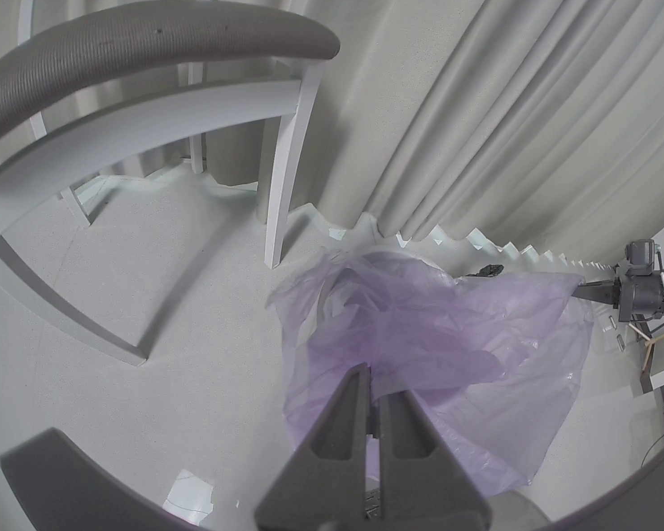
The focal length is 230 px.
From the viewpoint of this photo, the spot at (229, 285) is 47.7 cm away.
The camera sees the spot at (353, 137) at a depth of 43.7 cm.
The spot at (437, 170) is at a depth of 43.6 cm.
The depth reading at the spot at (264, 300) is 48.1 cm.
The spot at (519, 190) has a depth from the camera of 58.7 cm.
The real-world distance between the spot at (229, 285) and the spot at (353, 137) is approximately 39.9 cm.
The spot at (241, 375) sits 39.8 cm from the camera.
